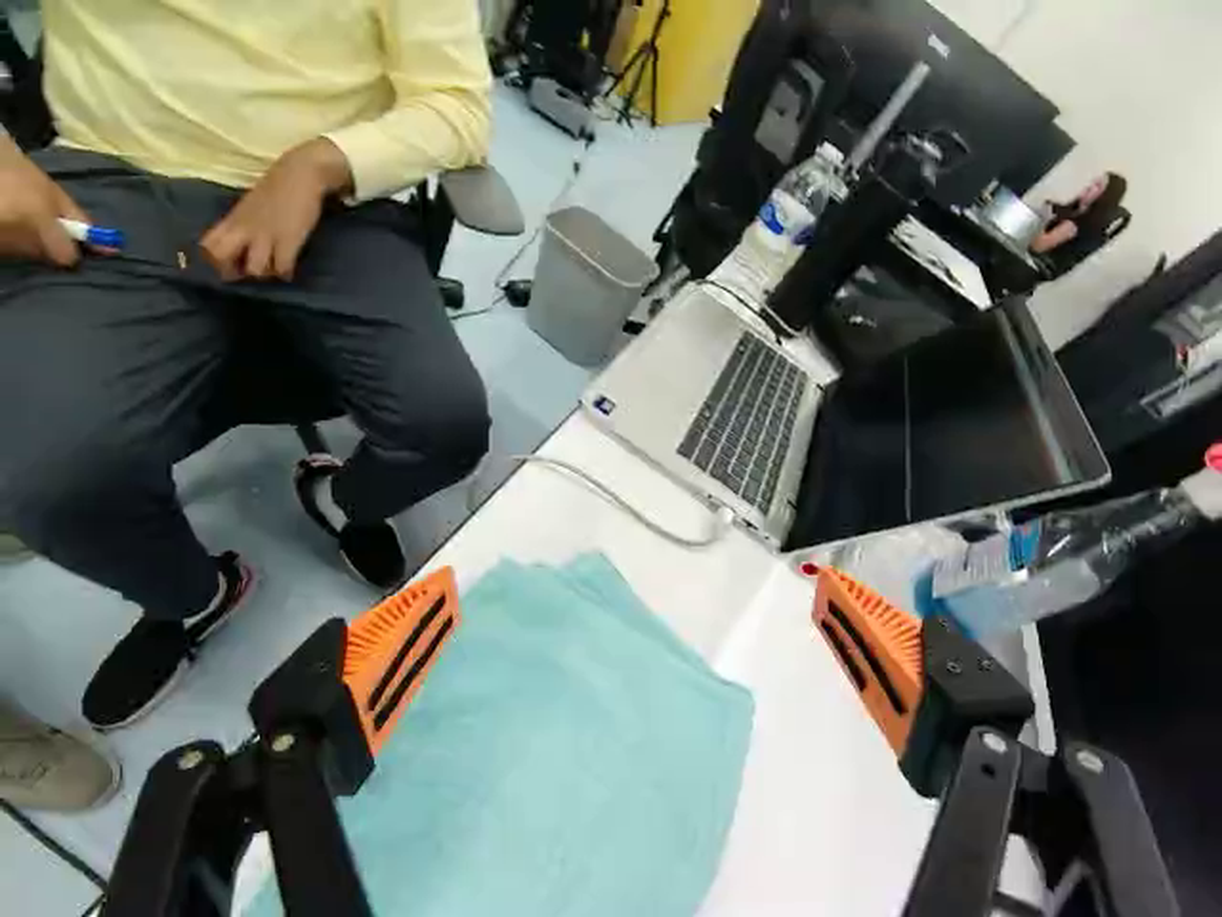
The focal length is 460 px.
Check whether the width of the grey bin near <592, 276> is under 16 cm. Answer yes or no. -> no
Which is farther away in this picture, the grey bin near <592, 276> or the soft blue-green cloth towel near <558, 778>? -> the grey bin
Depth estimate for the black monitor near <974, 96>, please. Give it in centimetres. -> 125.8 cm
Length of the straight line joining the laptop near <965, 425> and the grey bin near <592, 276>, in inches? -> 45.2 in
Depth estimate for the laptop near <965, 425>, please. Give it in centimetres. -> 37.7 cm
